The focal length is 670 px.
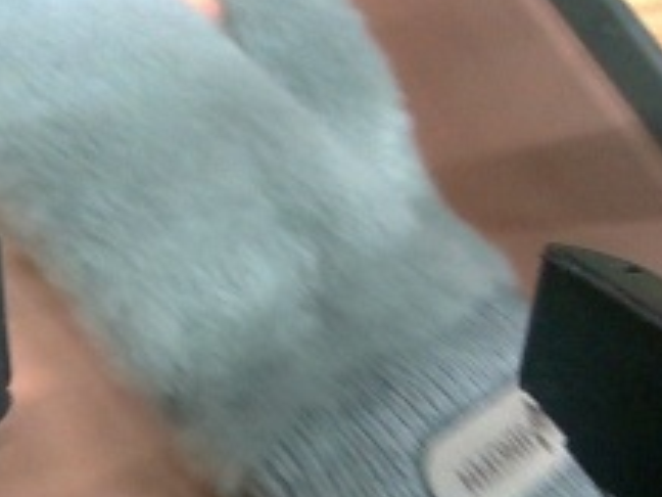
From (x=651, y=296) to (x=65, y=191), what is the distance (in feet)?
0.35

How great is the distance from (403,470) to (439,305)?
0.04 m

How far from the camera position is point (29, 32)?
14.3 centimetres

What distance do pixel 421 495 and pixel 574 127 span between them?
0.10m

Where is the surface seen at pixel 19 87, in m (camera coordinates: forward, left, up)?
(0.137, 0.068, 0.036)

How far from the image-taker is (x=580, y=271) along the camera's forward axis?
9.5 cm

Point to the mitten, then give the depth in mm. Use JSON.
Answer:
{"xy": [170, 225], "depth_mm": 138}

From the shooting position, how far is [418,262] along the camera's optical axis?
0.510ft

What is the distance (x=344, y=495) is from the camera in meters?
0.13

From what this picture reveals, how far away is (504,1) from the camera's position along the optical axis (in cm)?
17.8

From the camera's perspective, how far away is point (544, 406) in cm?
10.1

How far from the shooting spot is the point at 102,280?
0.432 ft

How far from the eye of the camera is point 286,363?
5.53 inches

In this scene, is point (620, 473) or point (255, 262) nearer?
point (620, 473)

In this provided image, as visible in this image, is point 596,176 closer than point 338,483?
No

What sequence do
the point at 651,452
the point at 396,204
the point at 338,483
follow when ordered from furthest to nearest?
the point at 396,204
the point at 338,483
the point at 651,452

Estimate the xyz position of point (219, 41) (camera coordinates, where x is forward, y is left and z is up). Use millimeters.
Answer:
(161, 28, 51)

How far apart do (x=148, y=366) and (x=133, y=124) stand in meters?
0.05
